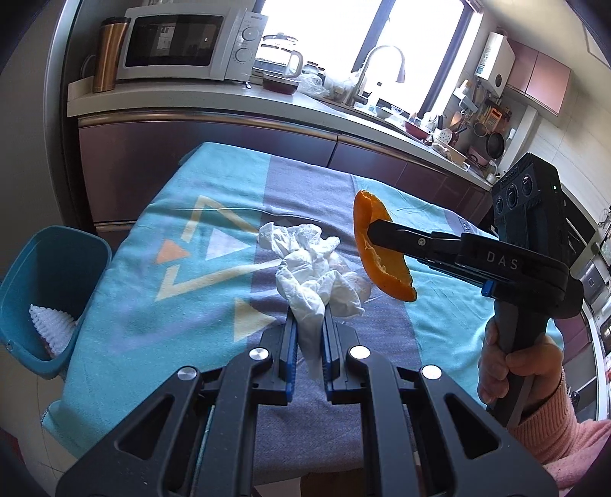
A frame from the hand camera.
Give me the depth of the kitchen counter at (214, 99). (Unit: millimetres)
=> 415 mm
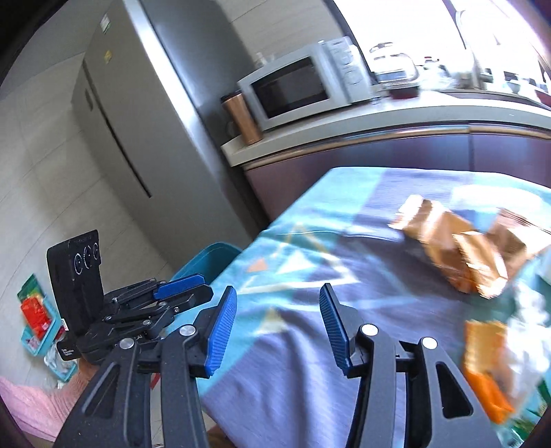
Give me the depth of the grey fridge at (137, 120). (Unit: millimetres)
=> 585 mm
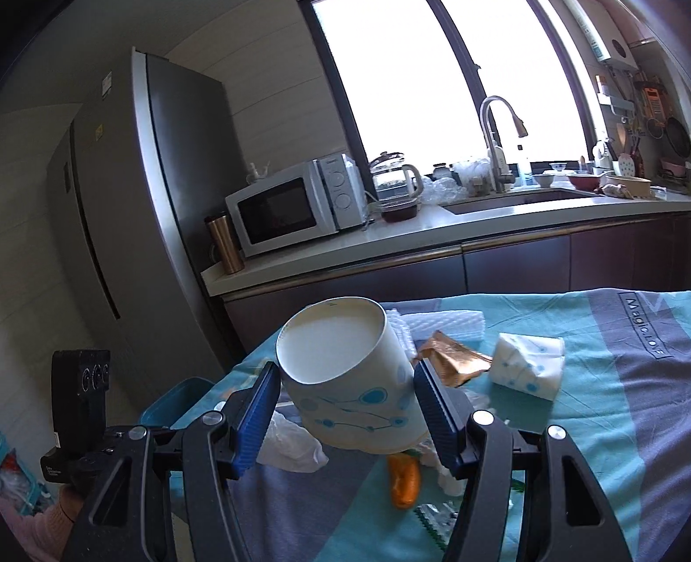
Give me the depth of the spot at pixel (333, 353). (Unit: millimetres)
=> 109 mm
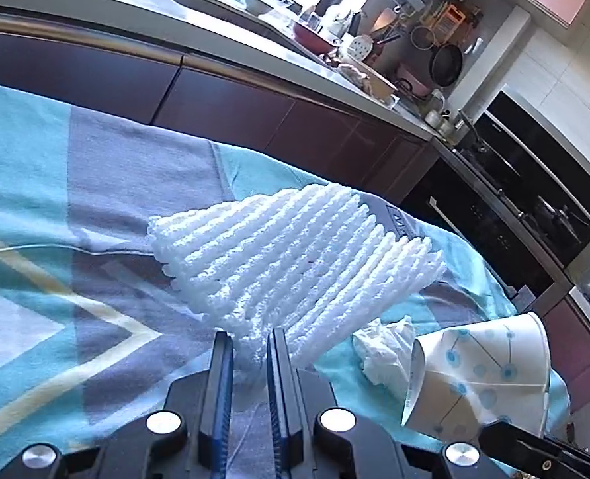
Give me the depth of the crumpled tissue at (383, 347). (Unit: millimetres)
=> 316 mm
